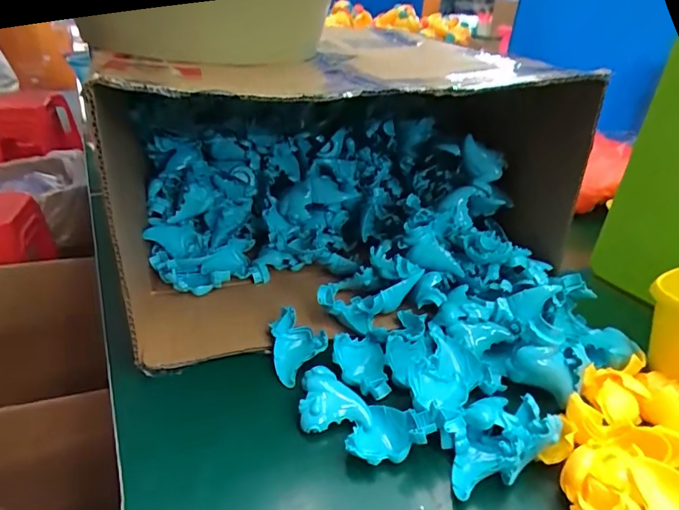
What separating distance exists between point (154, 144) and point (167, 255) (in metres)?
0.148

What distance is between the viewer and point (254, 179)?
605 millimetres

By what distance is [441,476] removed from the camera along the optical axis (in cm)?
35.9

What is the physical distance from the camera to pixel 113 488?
821 millimetres

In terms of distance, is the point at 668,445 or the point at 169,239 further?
the point at 169,239

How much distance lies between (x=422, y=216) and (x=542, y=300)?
153 millimetres

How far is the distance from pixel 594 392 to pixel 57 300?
1151mm

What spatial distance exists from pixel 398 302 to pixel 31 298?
1014mm

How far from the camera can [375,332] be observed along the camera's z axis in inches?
18.05

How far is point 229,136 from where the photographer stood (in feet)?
2.017

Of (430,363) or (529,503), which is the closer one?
(529,503)

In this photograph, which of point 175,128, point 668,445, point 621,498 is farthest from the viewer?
point 175,128

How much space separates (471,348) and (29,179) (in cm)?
198.6

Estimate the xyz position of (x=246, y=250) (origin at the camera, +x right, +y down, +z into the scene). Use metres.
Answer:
(-0.116, -0.006, 0.590)

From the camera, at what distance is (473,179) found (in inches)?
22.38

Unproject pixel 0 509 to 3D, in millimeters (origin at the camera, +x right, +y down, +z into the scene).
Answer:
(-562, 422, 788)

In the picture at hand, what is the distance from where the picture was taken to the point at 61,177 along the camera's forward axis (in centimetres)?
182.1

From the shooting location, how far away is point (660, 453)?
1.069 ft

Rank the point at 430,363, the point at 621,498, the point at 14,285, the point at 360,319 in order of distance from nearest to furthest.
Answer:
the point at 621,498 → the point at 430,363 → the point at 360,319 → the point at 14,285

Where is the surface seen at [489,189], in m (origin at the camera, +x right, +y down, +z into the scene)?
(0.180, -0.079, 0.572)

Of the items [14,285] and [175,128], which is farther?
[14,285]

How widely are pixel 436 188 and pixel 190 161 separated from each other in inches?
12.60

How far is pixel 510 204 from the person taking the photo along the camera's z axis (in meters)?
0.559
